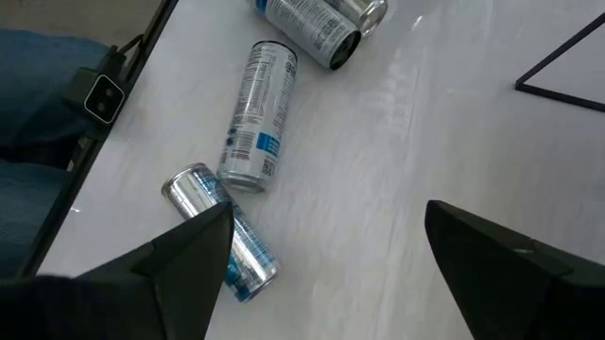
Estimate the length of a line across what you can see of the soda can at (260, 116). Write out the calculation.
Real size ≈ 5.2 cm
Opposite edges: (235, 109), (284, 123)
Apparent size = √((284 - 235)² + (123 - 109)²) = 51 px
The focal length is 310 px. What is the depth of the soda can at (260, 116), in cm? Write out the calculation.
Distance = focal length · real size / apparent size = 310 · 5.2 / 51 = 31.6 cm
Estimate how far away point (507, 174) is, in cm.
35.3
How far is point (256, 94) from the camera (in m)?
0.312
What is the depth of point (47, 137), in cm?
51.5
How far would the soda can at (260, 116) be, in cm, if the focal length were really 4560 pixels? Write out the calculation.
Distance = focal length · real size / apparent size = 4560 · 5.2 / 51 = 464.9 cm
